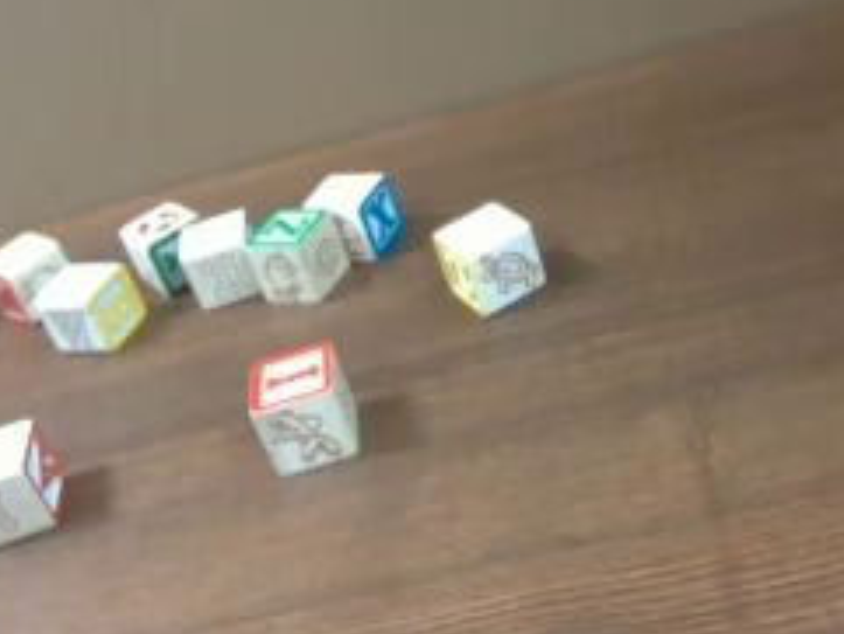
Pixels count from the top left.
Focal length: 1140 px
[request] Which is safer from a crop that removes the top part of the photo, the blue-marked cube at (358, 197) or the baseball cube at (295, 383)?
[reply] the baseball cube
[request] If the baseball cube at (295, 383) is the target, which direction of camera turn would correct the aim, left or right?
[reply] left
